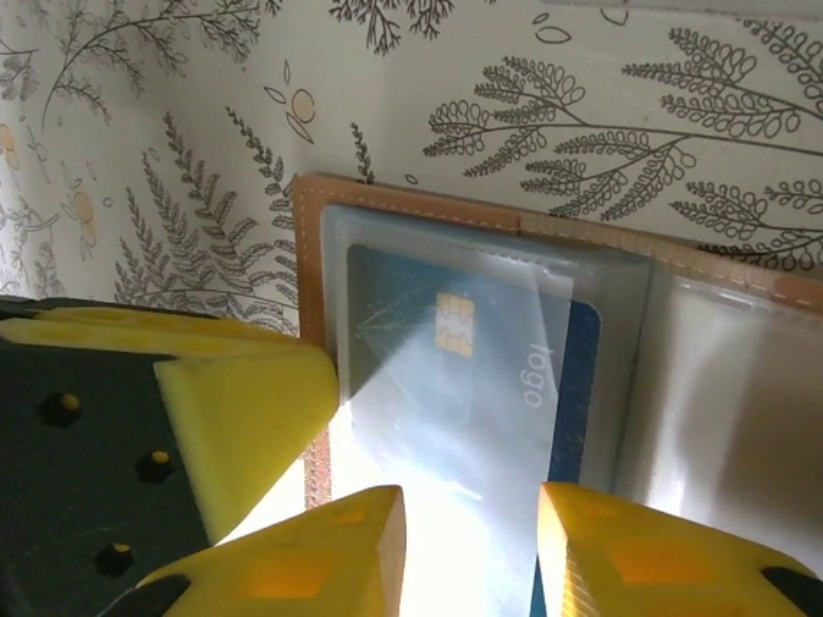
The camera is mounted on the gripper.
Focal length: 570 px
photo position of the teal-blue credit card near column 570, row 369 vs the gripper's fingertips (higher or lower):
higher
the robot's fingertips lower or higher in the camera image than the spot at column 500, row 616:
higher
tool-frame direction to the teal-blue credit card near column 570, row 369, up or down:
up
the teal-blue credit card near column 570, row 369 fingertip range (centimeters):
3
